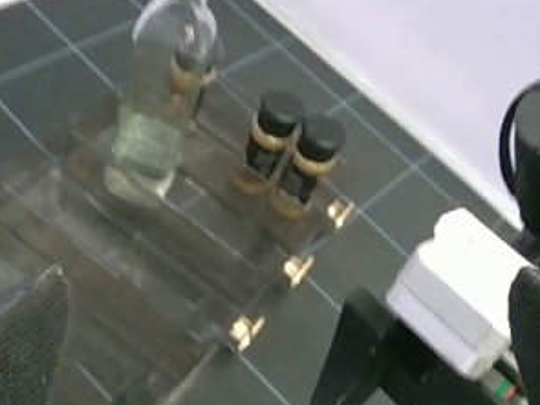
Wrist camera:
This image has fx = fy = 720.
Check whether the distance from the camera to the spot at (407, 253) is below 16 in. nope
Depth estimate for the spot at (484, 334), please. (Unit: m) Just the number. 0.220
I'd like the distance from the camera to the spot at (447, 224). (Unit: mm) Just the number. 241
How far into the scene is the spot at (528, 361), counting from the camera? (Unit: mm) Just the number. 137
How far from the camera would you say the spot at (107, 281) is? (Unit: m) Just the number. 0.600
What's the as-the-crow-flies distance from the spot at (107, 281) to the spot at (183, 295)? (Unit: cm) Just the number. 6.5
